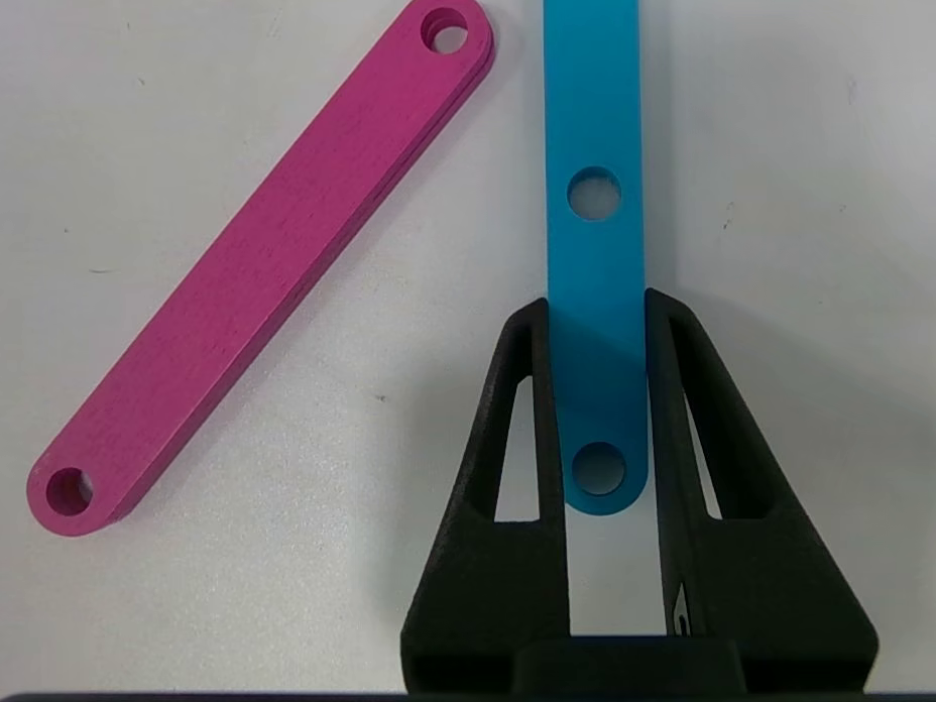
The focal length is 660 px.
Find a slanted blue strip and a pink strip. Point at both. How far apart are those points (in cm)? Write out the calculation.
Slanted blue strip: pixel (614, 291), depth ≈ 12.0 cm
Pink strip: pixel (403, 93), depth ≈ 12.4 cm
Offset in the image plane ≈ 5.5 cm
Depth offset = 12.4 − 12.0 = 0.4 cm
Distance = √(offset in the image plane² + depth offset²) = √(5.5² + 0.4²) = 5.5 cm
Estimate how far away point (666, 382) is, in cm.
10.6
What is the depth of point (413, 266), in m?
0.130
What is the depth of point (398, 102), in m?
0.124
